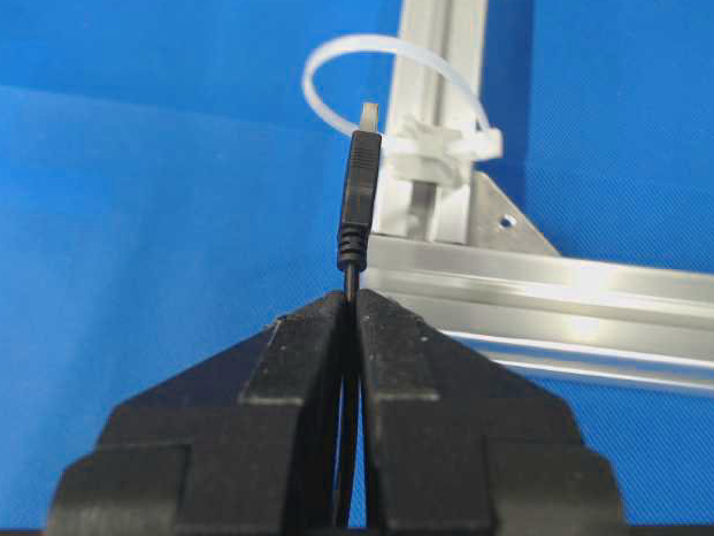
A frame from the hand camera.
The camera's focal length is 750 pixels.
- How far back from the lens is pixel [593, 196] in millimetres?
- 267 mm from the camera.
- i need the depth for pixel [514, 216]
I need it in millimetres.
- Estimated at 234 mm.
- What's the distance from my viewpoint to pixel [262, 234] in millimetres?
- Pixel [262, 234] sits about 259 mm away.
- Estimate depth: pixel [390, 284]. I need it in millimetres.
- Looks like 224 mm.
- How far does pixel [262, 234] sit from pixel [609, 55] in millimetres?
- Approximately 155 mm.
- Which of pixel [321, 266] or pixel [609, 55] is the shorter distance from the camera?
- Pixel [321, 266] is nearer.
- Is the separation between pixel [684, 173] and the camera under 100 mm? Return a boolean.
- False
